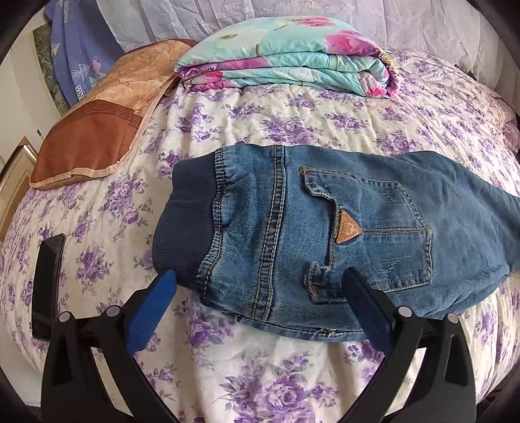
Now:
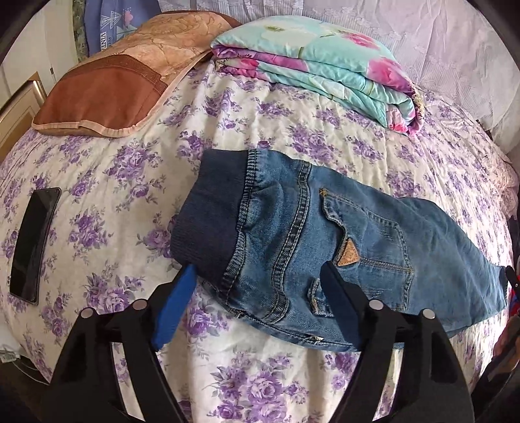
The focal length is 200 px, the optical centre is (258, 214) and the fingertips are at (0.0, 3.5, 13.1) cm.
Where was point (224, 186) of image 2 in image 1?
[197, 190]
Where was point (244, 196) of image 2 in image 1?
[218, 195]
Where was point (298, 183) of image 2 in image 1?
[274, 168]
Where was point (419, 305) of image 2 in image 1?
[446, 265]
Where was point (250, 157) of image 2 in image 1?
[217, 156]
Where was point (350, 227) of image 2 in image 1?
[341, 198]
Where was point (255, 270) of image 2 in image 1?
[233, 266]
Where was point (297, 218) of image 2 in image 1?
[274, 202]
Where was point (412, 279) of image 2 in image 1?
[432, 239]
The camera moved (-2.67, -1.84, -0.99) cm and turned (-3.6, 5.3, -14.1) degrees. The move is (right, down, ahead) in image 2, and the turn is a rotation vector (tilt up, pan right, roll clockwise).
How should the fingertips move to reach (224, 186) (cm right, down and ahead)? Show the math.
Same point in image 1: (197, 190)
Lens distortion: small
Without the rotation = (197, 190) rotated by (3.6, -5.3, 14.1) degrees = (185, 159)
Parallax in x = 185 - 224 = -39 px
Pixels from centre = 185 - 258 = -73 px
Depth = (focal length × move right - pixels from centre × move ahead) / parallax = (200 × (-2.67) - (-73) × (-0.99)) / (-39) = (-534 - 72.27) / (-39) = -606.27 / (-39) = 15.5 cm
Right of the camera = (x - centre x) × depth / focal length = (224 - 258) × 15.5 / 200 = -2.6 cm
Down from the camera = (y - centre y) × depth / focal length = (186 - 214) × 15.5 / 200 = -2.2 cm
Offset = (right, down, depth) - fingertips = (-2.6, -2.2, 15.5) - (0.0, 3.5, 13.1) = (-2.6, -5.7, 2.4) cm
Between the fingers? no
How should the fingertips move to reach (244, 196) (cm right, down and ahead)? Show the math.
Same point in image 1: (218, 195)
Lens distortion: small
Without the rotation = (218, 195) rotated by (3.6, -5.3, 14.1) degrees = (206, 170)
Parallax in x = 206 - 244 = -38 px
Pixels from centre = 206 - 258 = -52 px
Depth = (focal length × move right - pixels from centre × move ahead) / parallax = (200 × (-2.67) - (-52) × (-0.99)) / (-38) = (-534 - 51.48) / (-38) = -585.48 / (-38) = 15.4 cm
Right of the camera = (x - centre x) × depth / focal length = (244 - 258) × 15.4 / 200 = -1.1 cm
Down from the camera = (y - centre y) × depth / focal length = (196 - 214) × 15.4 / 200 = -1.4 cm
Offset = (right, down, depth) - fingertips = (-1.1, -1.4, 15.4) - (0.0, 3.5, 13.1) = (-1.1, -4.9, 2.3) cm
Between the fingers? no
